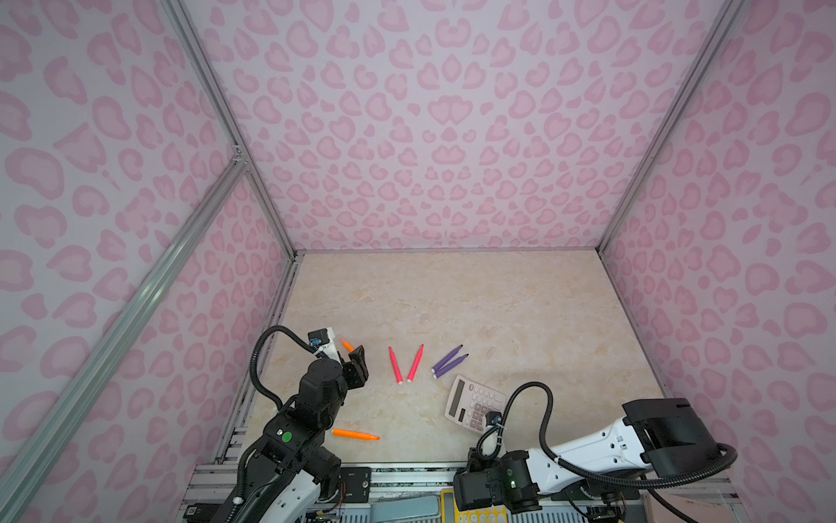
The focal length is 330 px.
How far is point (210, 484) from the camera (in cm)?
75.9
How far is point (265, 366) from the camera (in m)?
0.96
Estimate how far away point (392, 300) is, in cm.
109.7
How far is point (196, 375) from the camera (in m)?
0.79
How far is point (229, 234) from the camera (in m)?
0.93
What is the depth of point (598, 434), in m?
0.47
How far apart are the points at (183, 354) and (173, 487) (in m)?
0.29
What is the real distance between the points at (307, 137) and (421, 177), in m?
0.35
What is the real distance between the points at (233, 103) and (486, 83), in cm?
66.5
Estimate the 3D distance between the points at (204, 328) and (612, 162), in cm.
124.2
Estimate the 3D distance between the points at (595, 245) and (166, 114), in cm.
135.2
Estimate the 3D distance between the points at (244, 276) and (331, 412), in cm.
62.5
